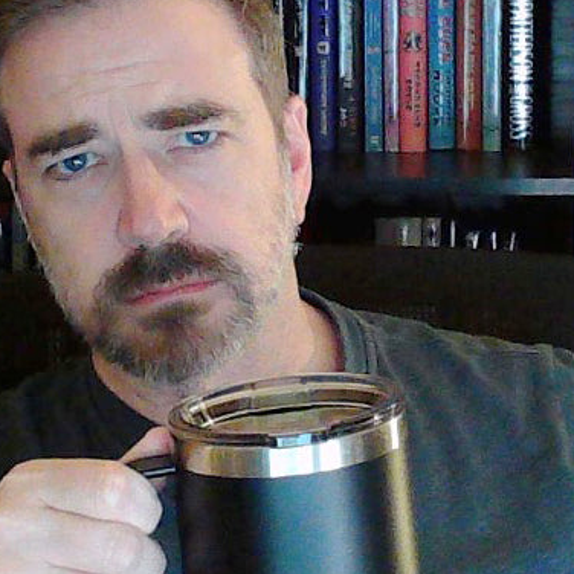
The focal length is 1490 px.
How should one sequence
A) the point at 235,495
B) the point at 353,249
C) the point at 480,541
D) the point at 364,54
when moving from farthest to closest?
the point at 364,54
the point at 353,249
the point at 480,541
the point at 235,495

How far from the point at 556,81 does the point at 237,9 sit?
75cm

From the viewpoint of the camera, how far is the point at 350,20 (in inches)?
72.9

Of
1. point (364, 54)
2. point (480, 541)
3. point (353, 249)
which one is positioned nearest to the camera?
point (480, 541)

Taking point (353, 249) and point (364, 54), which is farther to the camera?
point (364, 54)

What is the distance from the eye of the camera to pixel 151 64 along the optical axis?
3.66 feet

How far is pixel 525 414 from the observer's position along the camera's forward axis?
116cm

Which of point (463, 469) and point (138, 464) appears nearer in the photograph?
point (138, 464)

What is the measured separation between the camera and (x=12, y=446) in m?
1.18

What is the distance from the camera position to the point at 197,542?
0.72 meters

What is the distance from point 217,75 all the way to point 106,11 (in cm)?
10

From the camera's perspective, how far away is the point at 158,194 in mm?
1088

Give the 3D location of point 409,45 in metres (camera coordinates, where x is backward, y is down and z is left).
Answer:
(-1.86, -0.30, -0.15)

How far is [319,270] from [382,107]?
55 cm

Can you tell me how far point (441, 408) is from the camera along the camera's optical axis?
1.17 m

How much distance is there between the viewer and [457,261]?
1.36 m

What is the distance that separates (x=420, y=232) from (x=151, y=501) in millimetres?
1191

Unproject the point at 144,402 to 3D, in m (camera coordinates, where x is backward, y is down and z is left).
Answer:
(-1.19, 0.09, 0.11)

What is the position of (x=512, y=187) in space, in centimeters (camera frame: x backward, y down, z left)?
(-170, -11, -26)

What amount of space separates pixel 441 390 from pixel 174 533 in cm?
25

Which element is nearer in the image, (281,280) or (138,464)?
(138,464)

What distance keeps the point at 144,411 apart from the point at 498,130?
834 mm

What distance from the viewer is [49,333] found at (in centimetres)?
134
